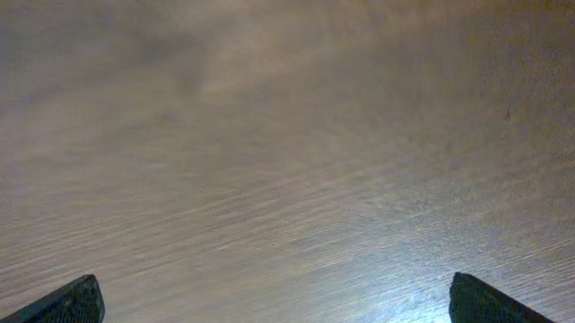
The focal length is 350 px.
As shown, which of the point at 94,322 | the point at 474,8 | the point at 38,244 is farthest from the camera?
the point at 474,8

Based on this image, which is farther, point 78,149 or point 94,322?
point 78,149

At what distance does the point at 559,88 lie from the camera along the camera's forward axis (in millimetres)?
256

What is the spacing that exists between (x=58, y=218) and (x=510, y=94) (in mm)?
332

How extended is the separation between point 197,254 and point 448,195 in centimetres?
18.1

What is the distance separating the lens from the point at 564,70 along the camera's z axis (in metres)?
0.256

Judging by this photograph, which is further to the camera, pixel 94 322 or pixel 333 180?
pixel 333 180

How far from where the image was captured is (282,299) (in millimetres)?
240

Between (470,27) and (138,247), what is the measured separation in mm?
282

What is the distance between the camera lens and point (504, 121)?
253 millimetres

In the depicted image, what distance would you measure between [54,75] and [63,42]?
25 millimetres

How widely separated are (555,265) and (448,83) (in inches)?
5.78

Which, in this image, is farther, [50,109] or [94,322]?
[50,109]

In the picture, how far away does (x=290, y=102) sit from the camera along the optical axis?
248 mm

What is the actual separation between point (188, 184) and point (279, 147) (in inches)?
2.72

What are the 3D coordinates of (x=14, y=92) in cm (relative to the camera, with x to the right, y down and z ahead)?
(-19.8, -5.0, 24.0)

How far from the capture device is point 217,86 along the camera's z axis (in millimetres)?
246

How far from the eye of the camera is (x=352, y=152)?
24.8cm

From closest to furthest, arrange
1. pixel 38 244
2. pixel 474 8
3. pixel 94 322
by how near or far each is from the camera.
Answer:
pixel 94 322 → pixel 38 244 → pixel 474 8

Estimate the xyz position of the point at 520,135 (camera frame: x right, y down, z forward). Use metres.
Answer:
(0.164, -0.018, 0.253)

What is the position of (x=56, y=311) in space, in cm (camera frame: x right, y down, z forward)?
(-5.3, 3.4, 7.5)

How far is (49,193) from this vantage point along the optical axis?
238mm

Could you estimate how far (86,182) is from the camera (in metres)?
0.239
